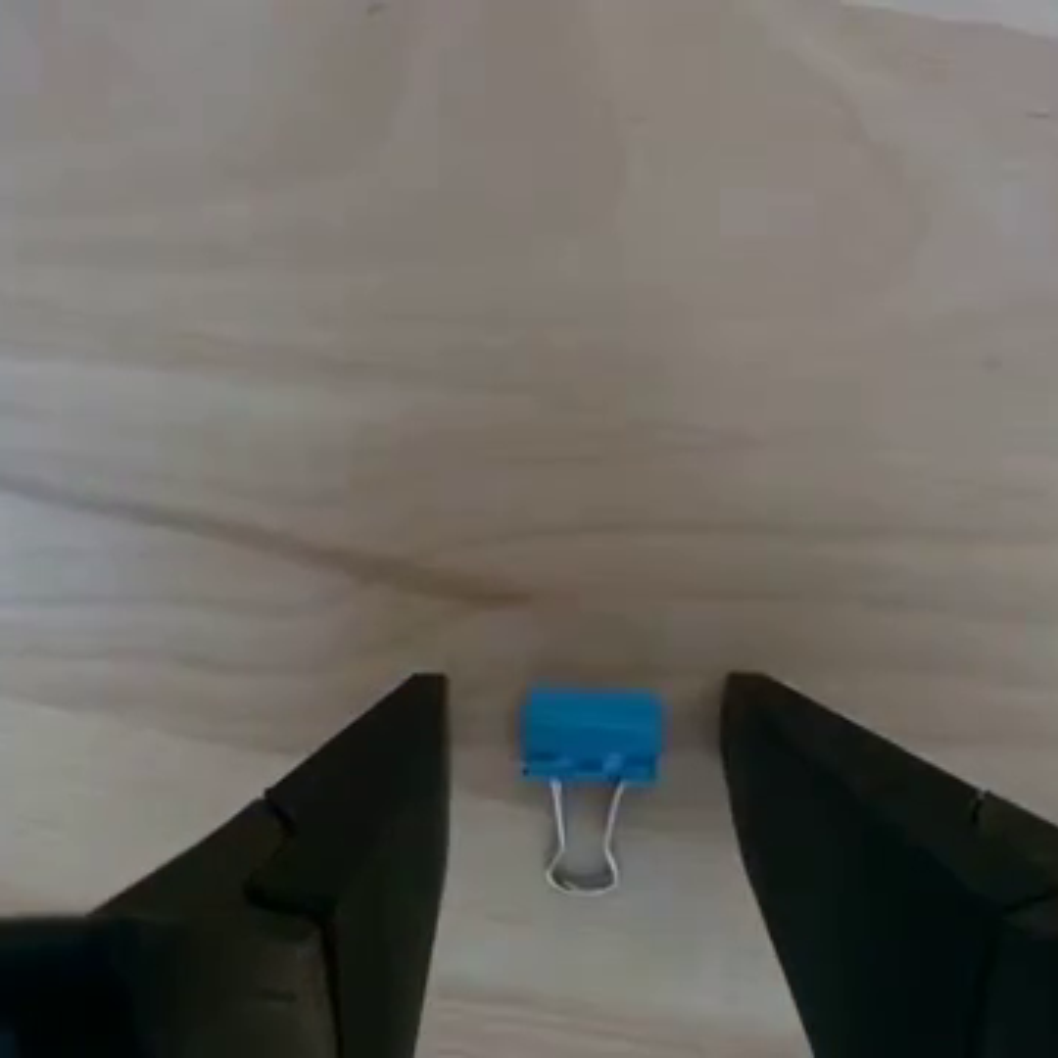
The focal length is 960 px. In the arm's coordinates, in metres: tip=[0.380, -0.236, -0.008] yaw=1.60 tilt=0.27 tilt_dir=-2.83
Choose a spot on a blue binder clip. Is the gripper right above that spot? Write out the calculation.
Blue binder clip: at (592, 730)
Spot straight below the gripper: (580, 705)
Gap right in the picture: about 0.001 m
Gap up in the picture: about 0.001 m
Picture right, in the arm's axes = (cos(yaw), sin(yaw)) = (cos(1.60), sin(1.60)) = (-0.029, 1.000)
Picture up, in the arm's axes = (-sin(yaw), cos(yaw)) = (-1.000, -0.029)
Move = gap right * picture right + gap up * picture up = 0.001 * (-0.029, 1.000) + 0.001 * (-1.000, -0.029) = (-0.001, 0.001) m
Target = tip + move = (0.380, -0.236) + (-0.001, 0.001) = (0.379, -0.235) m
Length of the move = sqrt((-0.001)^2 + 0.001^2) = 0.001 m
Lined up (within 0.02 m)? 0.001 < 0.02, so yes
